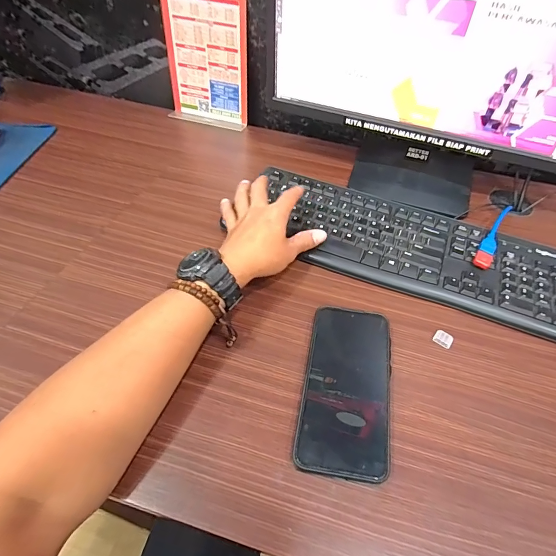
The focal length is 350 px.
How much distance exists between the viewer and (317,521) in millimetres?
271

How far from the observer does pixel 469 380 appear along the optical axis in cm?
34.2

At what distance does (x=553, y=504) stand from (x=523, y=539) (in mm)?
40

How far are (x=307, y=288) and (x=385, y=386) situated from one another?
0.480 ft

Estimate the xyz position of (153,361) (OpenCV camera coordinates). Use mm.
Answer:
(-97, 65, 291)

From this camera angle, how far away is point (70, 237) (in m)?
0.462

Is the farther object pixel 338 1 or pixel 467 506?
pixel 338 1

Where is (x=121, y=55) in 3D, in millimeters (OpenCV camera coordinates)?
(-300, -434, 697)

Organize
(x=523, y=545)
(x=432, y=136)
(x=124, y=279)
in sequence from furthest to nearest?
1. (x=432, y=136)
2. (x=124, y=279)
3. (x=523, y=545)

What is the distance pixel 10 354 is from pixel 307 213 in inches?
14.01

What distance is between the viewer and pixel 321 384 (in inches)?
12.85

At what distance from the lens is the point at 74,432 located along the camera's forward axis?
0.253m

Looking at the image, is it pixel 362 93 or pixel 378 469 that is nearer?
pixel 378 469

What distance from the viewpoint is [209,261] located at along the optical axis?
333 millimetres

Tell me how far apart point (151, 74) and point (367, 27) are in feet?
1.507

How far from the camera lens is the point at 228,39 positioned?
59.6cm

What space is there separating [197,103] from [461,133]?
0.484m

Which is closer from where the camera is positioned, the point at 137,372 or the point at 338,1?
the point at 137,372

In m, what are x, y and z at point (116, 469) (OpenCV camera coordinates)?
(-0.119, 0.143, 0.280)

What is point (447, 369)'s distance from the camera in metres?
0.350

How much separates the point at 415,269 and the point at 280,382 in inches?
8.21

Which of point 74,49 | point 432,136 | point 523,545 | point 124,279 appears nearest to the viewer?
point 523,545

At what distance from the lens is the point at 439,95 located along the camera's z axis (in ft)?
1.471
